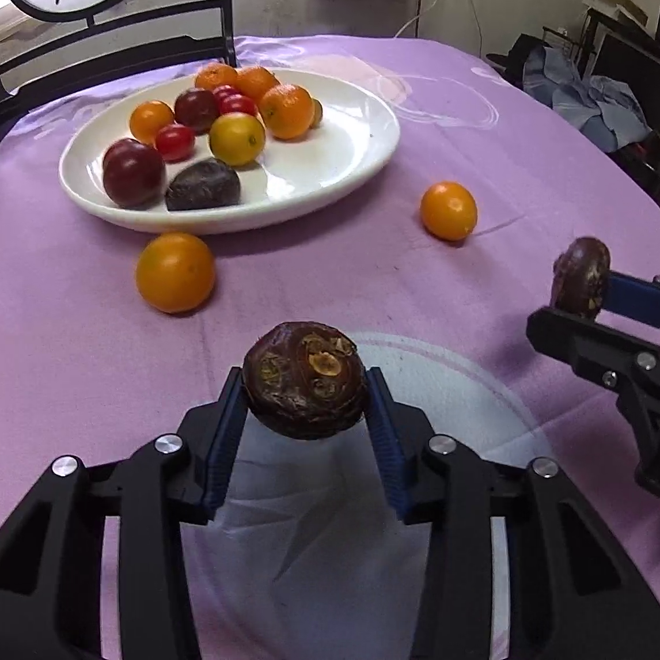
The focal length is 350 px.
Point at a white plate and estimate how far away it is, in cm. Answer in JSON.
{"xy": [298, 177], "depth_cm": 22.8}
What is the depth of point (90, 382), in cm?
13.9
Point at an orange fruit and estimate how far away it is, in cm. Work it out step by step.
Location: (176, 276)
Endpoints: (175, 232), (175, 313)
Span in the image = 313 - 232 = 81 px
True span: about 3.6 cm
Depth = focal length * true span / span in the image = 350 * 3.6 / 81 = 15.6 cm
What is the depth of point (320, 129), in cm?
27.1
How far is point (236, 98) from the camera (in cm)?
25.6
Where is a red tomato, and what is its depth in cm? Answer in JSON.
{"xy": [176, 138], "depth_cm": 22.5}
